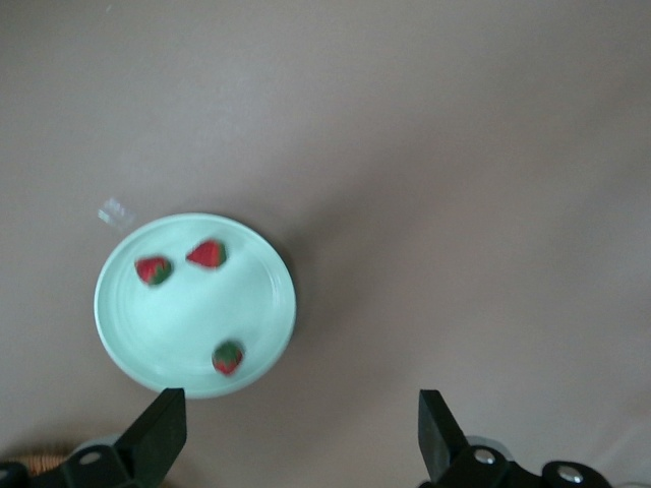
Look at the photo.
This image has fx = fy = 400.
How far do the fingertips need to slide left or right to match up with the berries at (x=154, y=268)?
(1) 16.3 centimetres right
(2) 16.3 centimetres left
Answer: 2
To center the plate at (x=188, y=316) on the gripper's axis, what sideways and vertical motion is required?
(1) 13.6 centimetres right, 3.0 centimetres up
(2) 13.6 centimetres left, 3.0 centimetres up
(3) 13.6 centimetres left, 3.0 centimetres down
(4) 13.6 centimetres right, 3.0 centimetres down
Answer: 3
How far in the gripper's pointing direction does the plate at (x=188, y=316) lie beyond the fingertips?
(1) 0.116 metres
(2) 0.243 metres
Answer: 2
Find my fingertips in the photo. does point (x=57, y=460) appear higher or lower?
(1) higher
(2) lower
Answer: 2
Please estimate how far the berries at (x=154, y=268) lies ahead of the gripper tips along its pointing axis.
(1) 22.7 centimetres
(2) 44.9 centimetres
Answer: 1
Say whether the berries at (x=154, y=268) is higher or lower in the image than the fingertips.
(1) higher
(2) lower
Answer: 1
